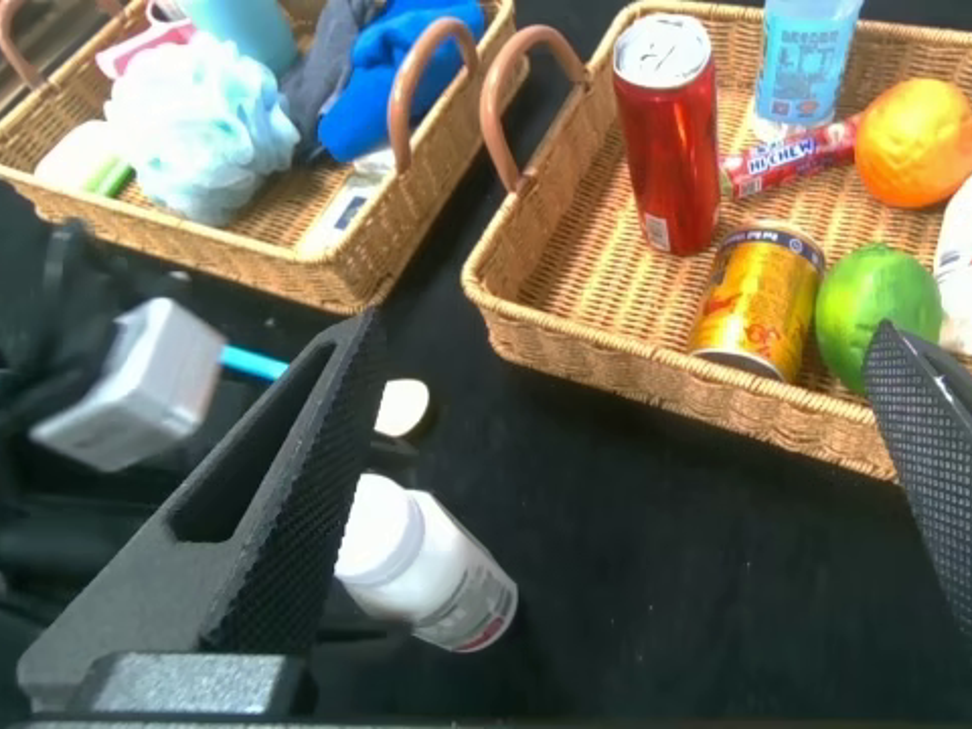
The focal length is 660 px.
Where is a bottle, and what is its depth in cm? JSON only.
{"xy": [420, 578], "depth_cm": 26.4}
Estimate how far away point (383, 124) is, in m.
0.493
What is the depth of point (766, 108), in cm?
46.8
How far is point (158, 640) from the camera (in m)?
0.068
